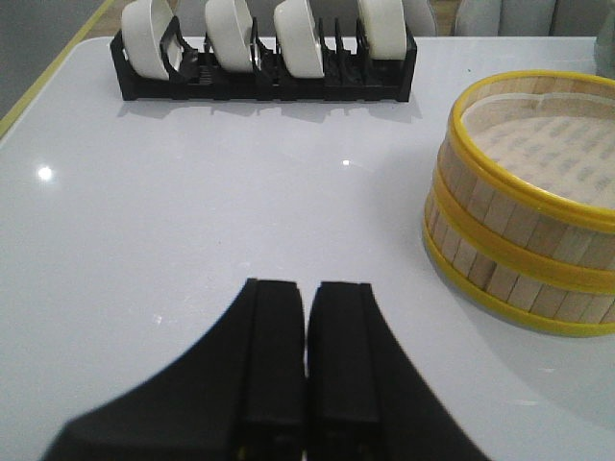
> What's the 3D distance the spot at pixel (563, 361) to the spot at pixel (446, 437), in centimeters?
36.6
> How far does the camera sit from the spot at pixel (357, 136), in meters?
0.610
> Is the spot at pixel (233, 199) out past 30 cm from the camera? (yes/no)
yes
